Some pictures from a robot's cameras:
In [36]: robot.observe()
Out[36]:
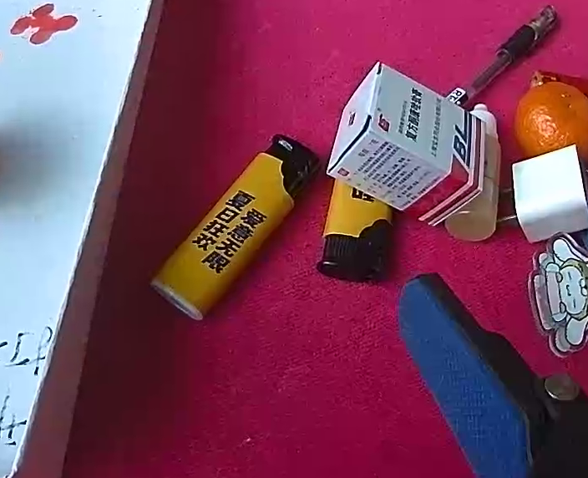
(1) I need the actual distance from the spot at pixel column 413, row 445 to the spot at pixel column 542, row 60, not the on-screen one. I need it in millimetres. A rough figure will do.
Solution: Approximately 203 mm.
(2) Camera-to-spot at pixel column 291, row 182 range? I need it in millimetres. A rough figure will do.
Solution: 196 mm, roughly.
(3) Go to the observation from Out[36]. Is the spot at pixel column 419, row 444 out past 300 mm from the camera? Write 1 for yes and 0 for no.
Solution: 0
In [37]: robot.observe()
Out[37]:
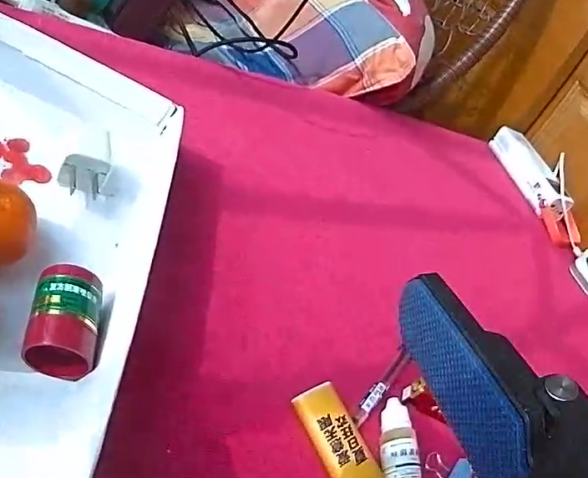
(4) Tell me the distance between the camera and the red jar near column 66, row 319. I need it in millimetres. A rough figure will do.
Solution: I'd estimate 182 mm.
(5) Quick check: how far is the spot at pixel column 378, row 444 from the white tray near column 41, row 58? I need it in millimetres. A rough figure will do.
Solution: 297 mm or so.
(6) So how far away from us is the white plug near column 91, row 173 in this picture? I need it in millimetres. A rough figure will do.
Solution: 252 mm or so.
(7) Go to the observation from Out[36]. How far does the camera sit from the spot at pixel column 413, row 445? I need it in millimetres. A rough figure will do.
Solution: Estimated at 163 mm.
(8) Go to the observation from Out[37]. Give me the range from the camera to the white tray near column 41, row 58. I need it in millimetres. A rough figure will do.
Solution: About 267 mm.
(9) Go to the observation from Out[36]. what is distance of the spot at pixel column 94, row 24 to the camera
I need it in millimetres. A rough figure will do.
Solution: 249 mm, roughly.
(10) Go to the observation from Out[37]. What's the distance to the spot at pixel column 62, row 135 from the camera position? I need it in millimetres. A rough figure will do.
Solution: About 275 mm.
